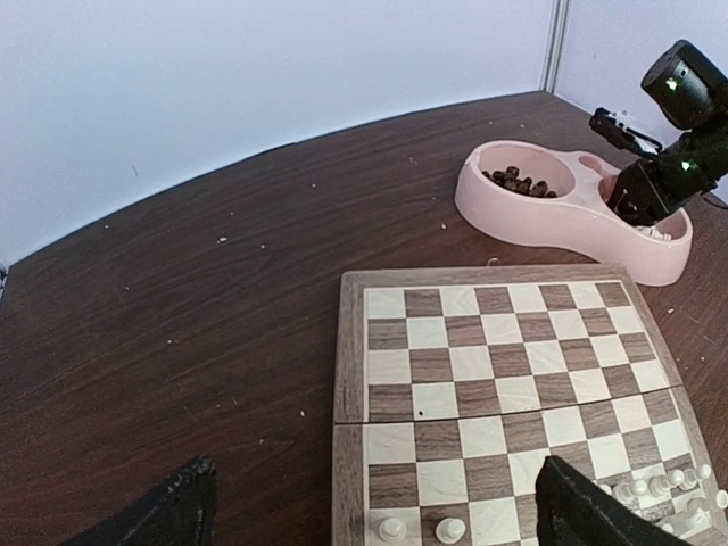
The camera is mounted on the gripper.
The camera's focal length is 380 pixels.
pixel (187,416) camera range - 0.274 m
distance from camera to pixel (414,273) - 0.338 m
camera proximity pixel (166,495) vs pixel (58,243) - pixel (166,495)
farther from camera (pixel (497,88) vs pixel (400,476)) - pixel (497,88)
